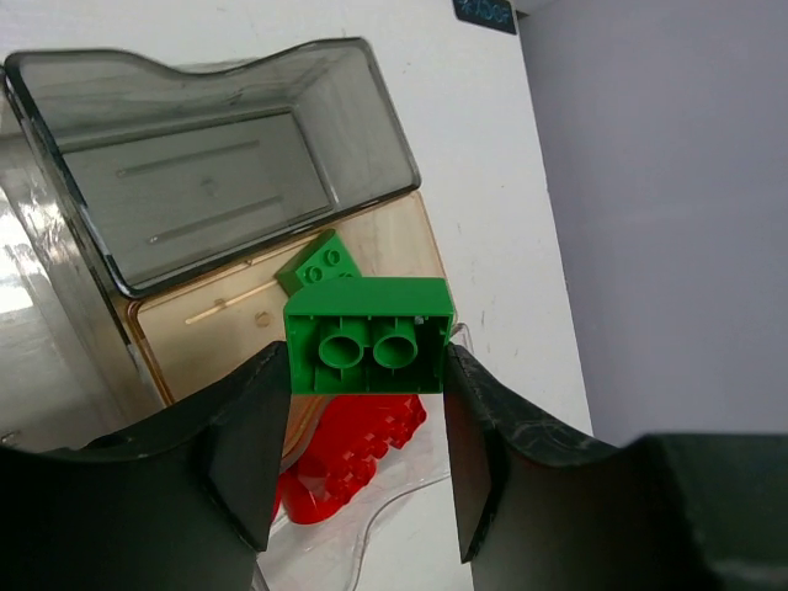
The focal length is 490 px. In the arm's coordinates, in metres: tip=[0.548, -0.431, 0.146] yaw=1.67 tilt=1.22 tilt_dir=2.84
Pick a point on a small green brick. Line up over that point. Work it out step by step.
Small green brick: at (324, 261)
Going straight down, the gripper lands at: (367, 354)
Gap right in the picture ≈ 0.060 m (measured parallel to the ground, though from here the point appears left of the landing spot)
Gap up in the picture ≈ 0.056 m
Picture right, in the arm's axes = (cos(yaw), sin(yaw)) = (cos(1.67), sin(1.67)) = (-0.099, 0.995)
Picture up, in the arm's axes = (-sin(yaw), cos(yaw)) = (-0.995, -0.099)
Move = gap right × picture right + gap up × picture up = 0.060 × (-0.099, 0.995) + 0.056 × (-0.995, -0.099) = (-0.062, 0.054) m
Goal = tip + move = (0.548, -0.431) + (-0.062, 0.054) = (0.486, -0.377) m
Length of the move = √((-0.062)² + 0.054²) = 0.082 m
Lined up to begin with (within 0.02 m)? 0.082 ≥ 0.02, so no
